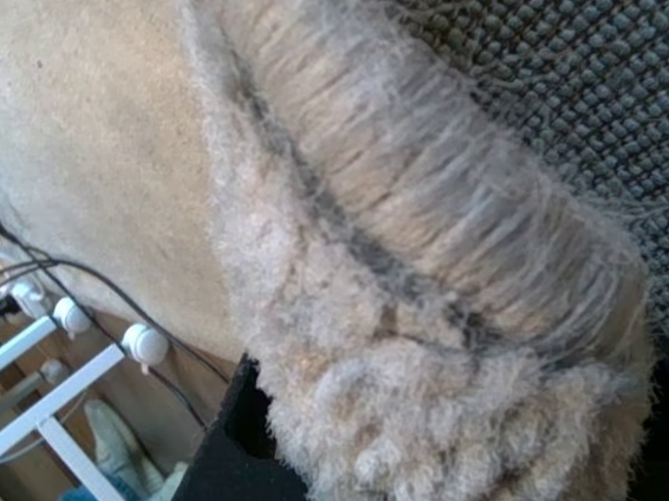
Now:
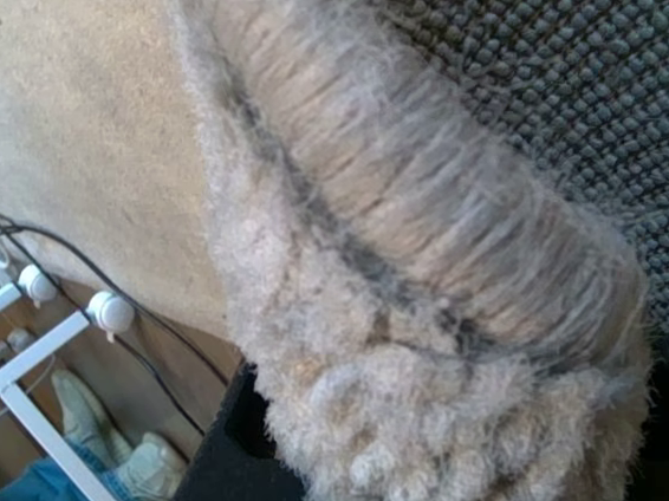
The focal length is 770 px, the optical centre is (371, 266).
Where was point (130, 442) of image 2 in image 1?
[162, 471]
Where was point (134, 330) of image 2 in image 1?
[168, 362]
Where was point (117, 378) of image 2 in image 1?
[151, 409]
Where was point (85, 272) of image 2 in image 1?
[120, 305]
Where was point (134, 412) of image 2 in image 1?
[166, 442]
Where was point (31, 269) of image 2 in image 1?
[65, 302]
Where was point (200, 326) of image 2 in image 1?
[233, 358]
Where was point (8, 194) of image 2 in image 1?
[45, 229]
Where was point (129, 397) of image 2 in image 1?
[162, 427]
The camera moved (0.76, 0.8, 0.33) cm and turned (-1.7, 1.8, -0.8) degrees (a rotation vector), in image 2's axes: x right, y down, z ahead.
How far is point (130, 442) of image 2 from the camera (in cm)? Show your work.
Match in image 1: (162, 471)
Lens distortion: small
With the camera's turn undone = (162, 471) rotated by (1.7, -1.8, 0.8) degrees = (135, 445)
Parallax in x = 135 − 130 = 5 px, too small to triangulate
Estimated depth ≈ 137.8 cm
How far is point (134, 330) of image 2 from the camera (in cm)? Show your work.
Match in image 1: (168, 362)
Lens distortion: small
With the camera's turn undone = (168, 362) rotated by (1.7, -1.8, 0.8) degrees = (141, 337)
Parallax in x = 141 − 134 = 7 px, too small to triangulate
Estimated depth ≈ 92.3 cm
